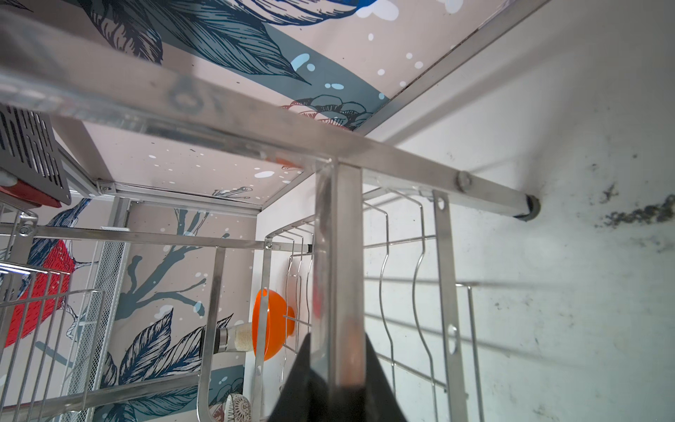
What's the distance between pixel (x=94, y=271) and pixel (x=110, y=151) in centimeters? Answer: 31.6
How much distance separates the camera from pixel (x=550, y=275) in centimeters? Answer: 14.2
How far into the scene is pixel (x=366, y=59), counting from the camera in centimeters? Answer: 27.0
Estimate how far pixel (x=550, y=275) lies from pixel (x=366, y=59) in the physical scene. Give it in centimeters. Answer: 25.3
Estimate the real-world distance between pixel (x=75, y=365) and pixel (x=126, y=213). Give it in centimeters. Answer: 33.9
